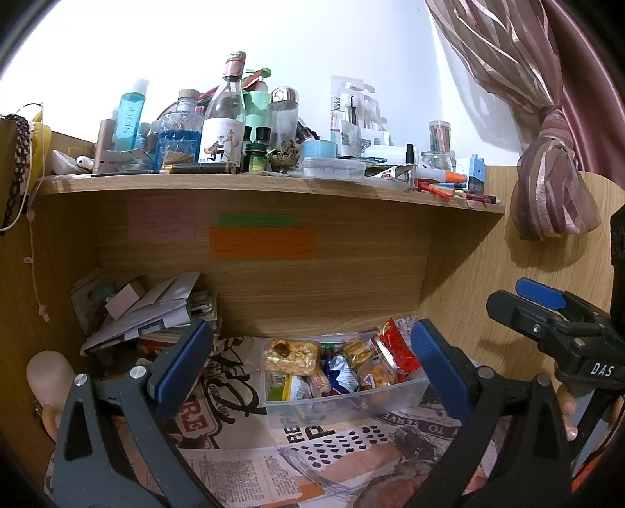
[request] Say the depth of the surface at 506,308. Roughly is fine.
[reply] 10 centimeters
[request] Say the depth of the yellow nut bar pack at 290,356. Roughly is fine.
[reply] 31 centimeters
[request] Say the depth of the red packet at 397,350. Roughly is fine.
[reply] 36 centimeters
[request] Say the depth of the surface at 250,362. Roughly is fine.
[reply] 43 centimeters
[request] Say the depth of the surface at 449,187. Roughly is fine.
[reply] 31 centimeters
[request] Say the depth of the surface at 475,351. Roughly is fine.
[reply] 40 centimeters
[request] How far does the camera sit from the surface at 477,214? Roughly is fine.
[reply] 42 centimeters
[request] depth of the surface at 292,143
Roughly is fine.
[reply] 33 centimeters
